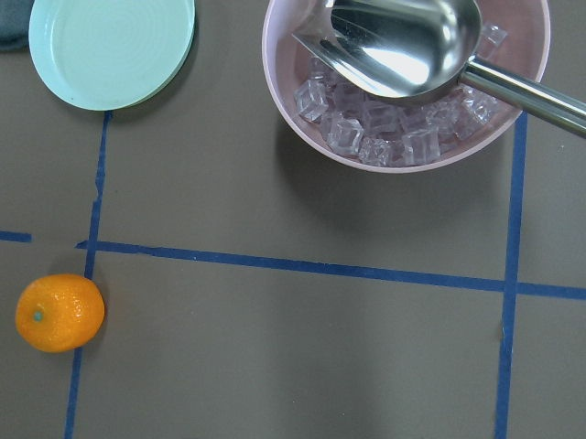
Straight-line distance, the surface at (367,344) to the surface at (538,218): 18.6 cm.
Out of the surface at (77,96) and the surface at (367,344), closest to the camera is the surface at (367,344).
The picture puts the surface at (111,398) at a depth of 42.1 cm.
